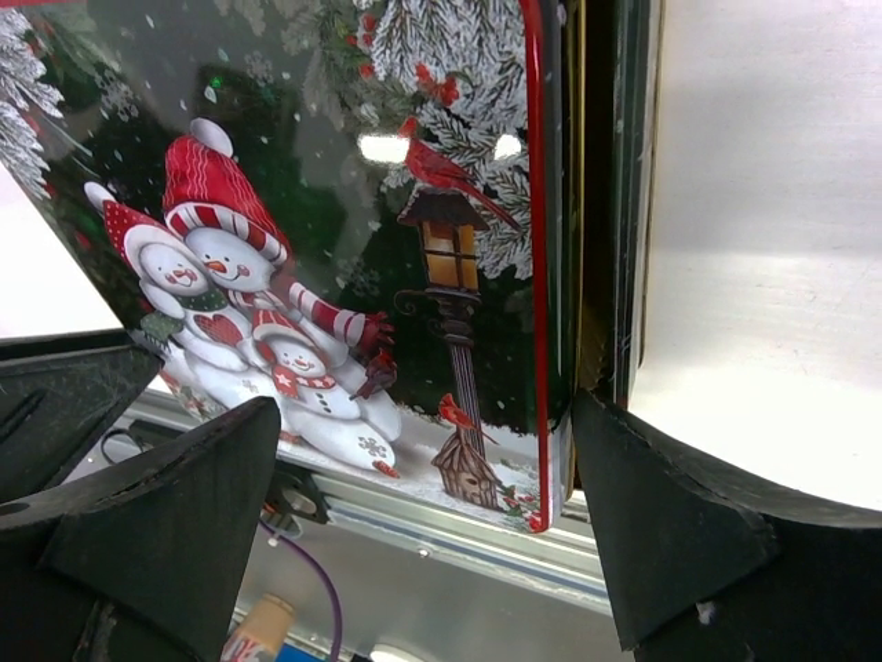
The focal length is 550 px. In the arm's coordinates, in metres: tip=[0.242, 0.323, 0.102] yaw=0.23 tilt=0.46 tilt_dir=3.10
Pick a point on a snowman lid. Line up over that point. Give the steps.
Snowman lid: pixel (132, 231)
Going straight down, the gripper lands at: (428, 399)
Gap right in the image ~ -0.091 m
Gap up in the image ~ 0.034 m
Image right, in the arm's axes = (cos(yaw), sin(yaw)) = (cos(0.23), sin(0.23)) = (0.974, 0.228)
Image up, in the arm's axes = (-sin(yaw), cos(yaw)) = (-0.228, 0.974)
Move = gap right * image right + gap up * image up = -0.091 * (0.974, 0.228) + 0.034 * (-0.228, 0.974) = (-0.096, 0.012) m
Target = tip + move = (0.242, 0.323) + (-0.096, 0.012) = (0.146, 0.335) m
Length of the move = sqrt((-0.096)**2 + 0.012**2) = 0.097 m
Lined up before moving (within 0.02 m)? 0.097 >= 0.02, so no
